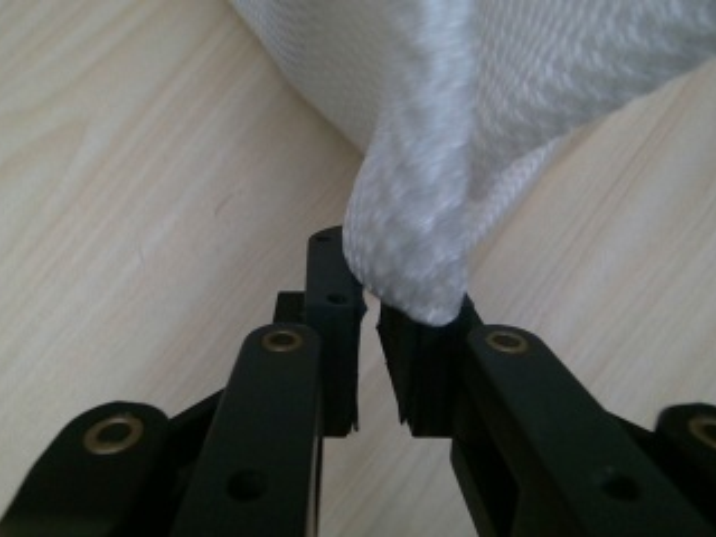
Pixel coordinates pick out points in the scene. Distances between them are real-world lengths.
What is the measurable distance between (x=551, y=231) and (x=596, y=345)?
0.131 ft

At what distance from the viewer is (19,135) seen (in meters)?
0.16

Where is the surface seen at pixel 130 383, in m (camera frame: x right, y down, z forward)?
(-0.071, 0.036, 0.148)

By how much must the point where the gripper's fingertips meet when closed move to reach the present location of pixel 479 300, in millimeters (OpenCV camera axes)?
(35, 4, 48)

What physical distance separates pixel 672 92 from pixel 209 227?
174 millimetres

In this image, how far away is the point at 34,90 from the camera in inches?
6.51

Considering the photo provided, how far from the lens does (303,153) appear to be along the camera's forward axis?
0.549 ft

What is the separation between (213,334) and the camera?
0.501 ft

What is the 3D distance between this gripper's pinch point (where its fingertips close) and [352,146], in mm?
75

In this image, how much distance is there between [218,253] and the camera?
0.518 feet

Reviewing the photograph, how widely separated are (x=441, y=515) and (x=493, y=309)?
0.07 meters

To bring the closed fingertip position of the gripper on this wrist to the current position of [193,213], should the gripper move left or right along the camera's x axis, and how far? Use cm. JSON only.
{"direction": "left", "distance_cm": 6.0}

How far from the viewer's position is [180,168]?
0.535 ft

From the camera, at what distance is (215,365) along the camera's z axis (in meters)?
0.15

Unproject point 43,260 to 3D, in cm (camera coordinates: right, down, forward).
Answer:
(-10.4, -0.3, 15.4)

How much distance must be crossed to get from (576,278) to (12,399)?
0.607 ft

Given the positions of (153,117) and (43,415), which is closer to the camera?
(43,415)

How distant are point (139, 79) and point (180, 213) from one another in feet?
0.18

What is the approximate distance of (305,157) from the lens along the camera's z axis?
0.548ft

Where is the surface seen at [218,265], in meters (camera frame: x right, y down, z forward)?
(-0.046, -0.001, 0.157)

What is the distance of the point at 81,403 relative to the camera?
14.6cm

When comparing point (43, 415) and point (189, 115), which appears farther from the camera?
point (189, 115)

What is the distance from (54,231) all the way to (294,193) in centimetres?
8.1

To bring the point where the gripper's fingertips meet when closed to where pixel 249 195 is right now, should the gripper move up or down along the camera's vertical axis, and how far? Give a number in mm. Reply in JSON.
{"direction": "up", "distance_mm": 31}

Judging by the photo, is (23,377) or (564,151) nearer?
(23,377)
